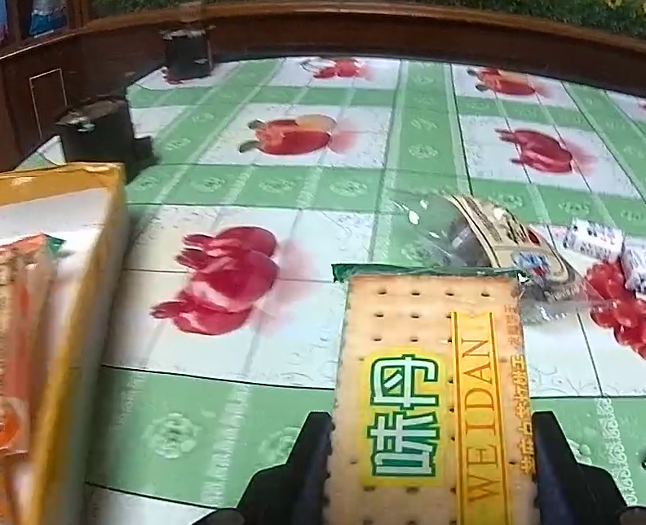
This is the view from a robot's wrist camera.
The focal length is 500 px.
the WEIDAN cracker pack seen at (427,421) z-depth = 10.8 centimeters.
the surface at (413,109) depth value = 46.1 centimeters.
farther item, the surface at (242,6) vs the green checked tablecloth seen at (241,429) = The surface at (242,6).
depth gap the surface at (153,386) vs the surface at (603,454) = 4.2 centimeters.
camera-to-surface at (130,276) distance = 26.6 centimeters.
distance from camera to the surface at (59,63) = 122.4 centimeters.
